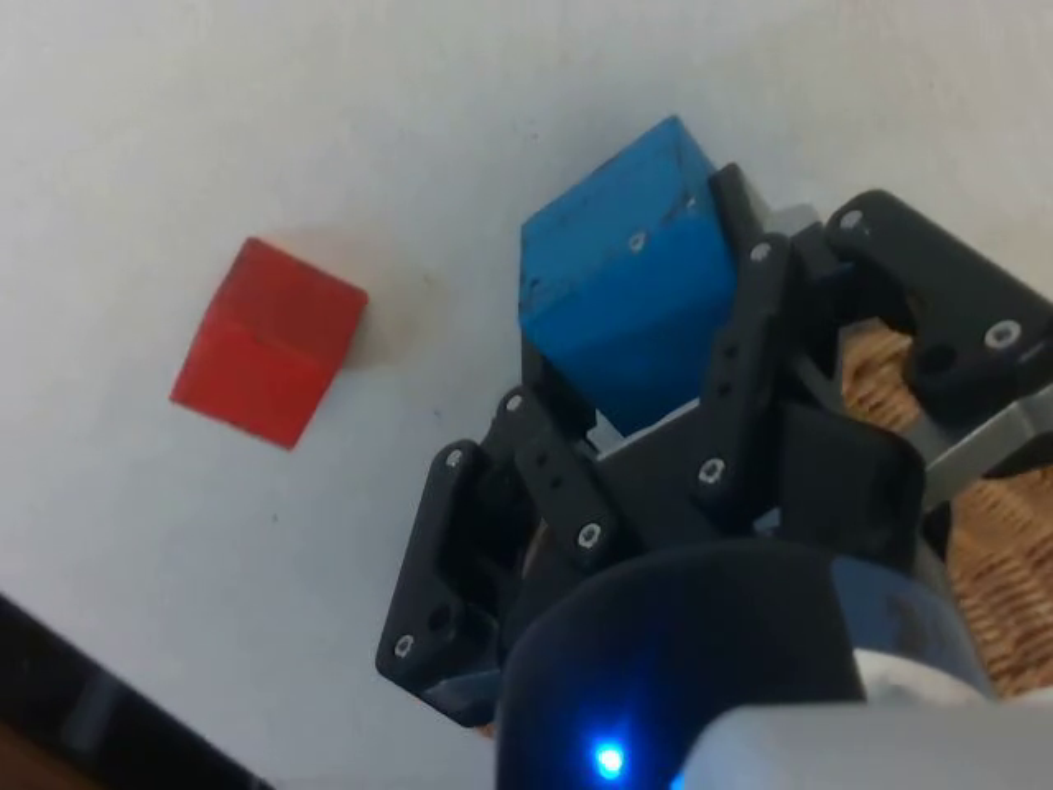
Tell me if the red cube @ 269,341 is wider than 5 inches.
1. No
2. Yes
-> 1. No
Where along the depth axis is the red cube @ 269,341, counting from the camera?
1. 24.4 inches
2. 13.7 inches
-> 2. 13.7 inches
